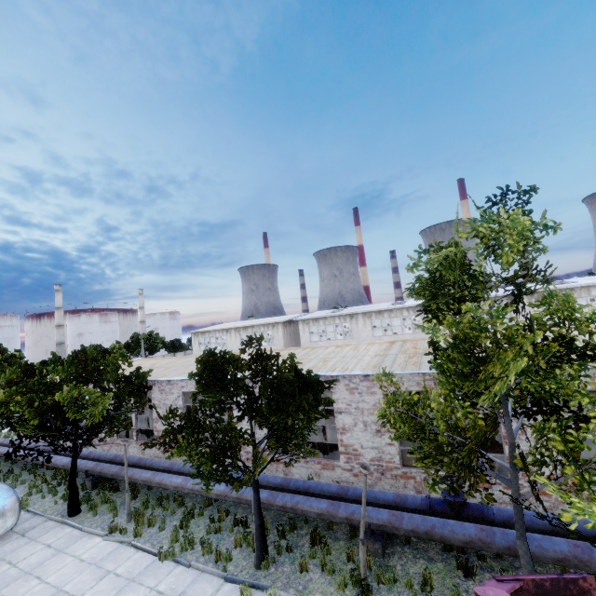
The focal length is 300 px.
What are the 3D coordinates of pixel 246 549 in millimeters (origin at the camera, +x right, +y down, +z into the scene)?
(-1766, 8605, 10180)

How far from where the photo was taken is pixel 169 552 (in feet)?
32.9

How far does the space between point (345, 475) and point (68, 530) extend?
11.8 m

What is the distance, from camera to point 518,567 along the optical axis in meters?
8.35

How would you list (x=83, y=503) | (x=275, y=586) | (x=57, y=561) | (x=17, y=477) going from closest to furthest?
(x=275, y=586) < (x=57, y=561) < (x=83, y=503) < (x=17, y=477)

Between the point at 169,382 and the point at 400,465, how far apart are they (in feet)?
43.9

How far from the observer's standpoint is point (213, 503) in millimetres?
13195

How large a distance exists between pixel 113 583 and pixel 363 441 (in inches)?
382

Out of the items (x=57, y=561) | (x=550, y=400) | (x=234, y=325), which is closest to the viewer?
(x=550, y=400)

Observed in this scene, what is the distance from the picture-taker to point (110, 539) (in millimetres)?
11398

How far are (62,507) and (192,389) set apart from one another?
761 cm

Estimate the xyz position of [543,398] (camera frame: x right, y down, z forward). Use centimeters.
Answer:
(579, 236, 703)

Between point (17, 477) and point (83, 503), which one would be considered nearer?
point (83, 503)

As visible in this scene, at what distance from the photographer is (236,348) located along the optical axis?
142 ft

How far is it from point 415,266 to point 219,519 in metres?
12.1

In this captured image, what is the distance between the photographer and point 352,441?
13.0 meters

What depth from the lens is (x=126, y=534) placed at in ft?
38.2

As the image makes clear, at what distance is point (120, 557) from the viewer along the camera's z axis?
10500 millimetres

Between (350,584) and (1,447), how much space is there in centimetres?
2517

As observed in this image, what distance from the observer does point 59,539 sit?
11875mm

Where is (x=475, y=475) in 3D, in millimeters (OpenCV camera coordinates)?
(4042, 4042, 6789)

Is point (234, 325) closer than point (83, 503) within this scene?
No
